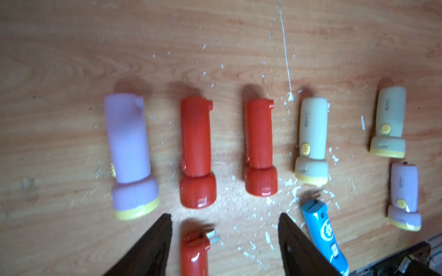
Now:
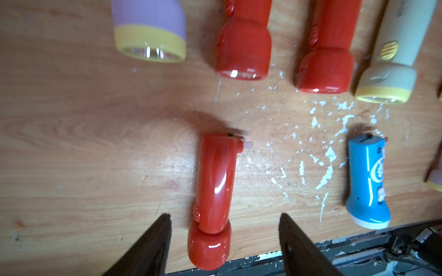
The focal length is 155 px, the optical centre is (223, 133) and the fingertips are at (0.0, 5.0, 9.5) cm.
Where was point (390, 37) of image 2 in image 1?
[304, 139]
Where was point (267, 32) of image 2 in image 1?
[211, 175]
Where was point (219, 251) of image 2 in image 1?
out of view
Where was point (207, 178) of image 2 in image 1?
[186, 271]
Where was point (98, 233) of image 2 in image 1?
out of view
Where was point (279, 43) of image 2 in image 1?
[227, 159]
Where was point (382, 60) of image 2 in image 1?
[304, 154]
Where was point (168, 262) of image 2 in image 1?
out of view
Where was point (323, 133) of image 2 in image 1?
[278, 206]
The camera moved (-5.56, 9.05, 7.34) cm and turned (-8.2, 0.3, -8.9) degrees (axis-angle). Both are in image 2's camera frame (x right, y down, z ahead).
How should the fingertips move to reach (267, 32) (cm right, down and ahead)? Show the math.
Match in image 1: (211, 175)
Lens distortion: small, but non-square pixels can throw off triangulation
Estimated depth ≈ 11.9 cm
Right of the camera ≈ 3.4 cm
Down from the camera ≈ -7.3 cm
From the fingertips = (right, down, depth) - fingertips = (3.4, -7.3, 11.9) - (0.0, 5.0, 9.5) = (3.4, -12.3, 2.4) cm
Would the fingertips close on that exact spot? no
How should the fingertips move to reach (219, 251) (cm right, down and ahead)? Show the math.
Match in image 1: out of view, so can't triangulate
Estimated depth ≈ 15.2 cm
Right of the camera ≈ -0.4 cm
Down from the camera ≈ 10.9 cm
From the fingertips = (right, down, depth) - fingertips = (-0.4, 10.9, 15.2) - (0.0, 5.0, 9.5) = (-0.4, 5.9, 5.7) cm
Would the fingertips close on that exact spot? no
